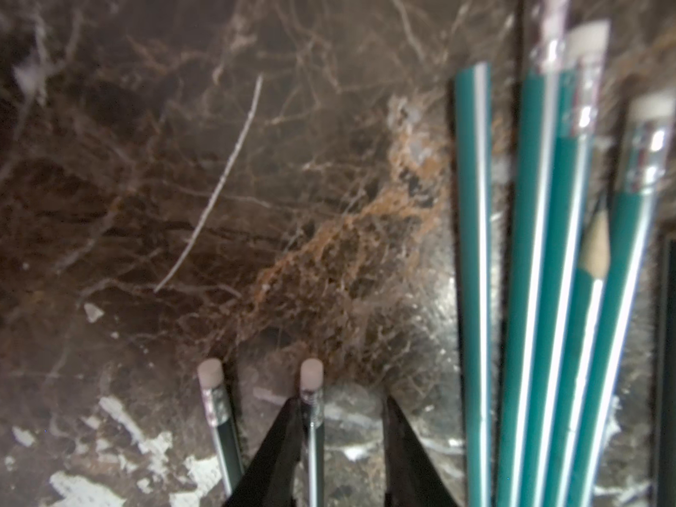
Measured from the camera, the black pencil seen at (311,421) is 0.083 m away.
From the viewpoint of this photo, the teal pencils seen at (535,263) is 0.062 m away.
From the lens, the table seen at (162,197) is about 0.069 m away.
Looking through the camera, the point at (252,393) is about 0.085 m away.
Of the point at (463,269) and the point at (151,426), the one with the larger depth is the point at (151,426).
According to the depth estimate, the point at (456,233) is 0.065 m from the camera.
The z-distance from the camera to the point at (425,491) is 0.060 m.
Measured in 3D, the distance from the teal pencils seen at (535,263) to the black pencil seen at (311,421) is 0.071 m.
